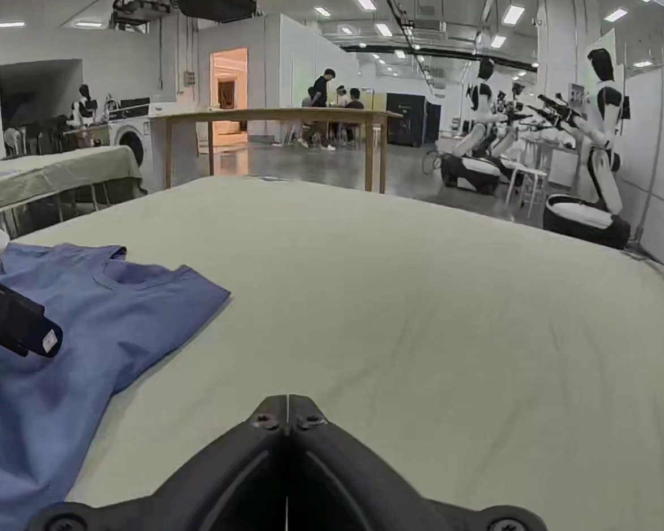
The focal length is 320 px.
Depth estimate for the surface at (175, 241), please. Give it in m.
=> 0.6
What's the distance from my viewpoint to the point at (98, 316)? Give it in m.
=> 0.3
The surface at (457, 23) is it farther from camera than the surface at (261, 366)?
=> yep
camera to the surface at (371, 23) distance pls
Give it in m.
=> 6.6
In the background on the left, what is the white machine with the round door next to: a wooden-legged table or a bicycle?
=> The white machine is next to the wooden-legged table.
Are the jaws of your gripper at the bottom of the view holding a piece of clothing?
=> No, they're empty.
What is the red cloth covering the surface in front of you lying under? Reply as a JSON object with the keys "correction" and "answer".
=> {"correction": "The cloth covering the surface is pale green, not red.", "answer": "a blue garment"}
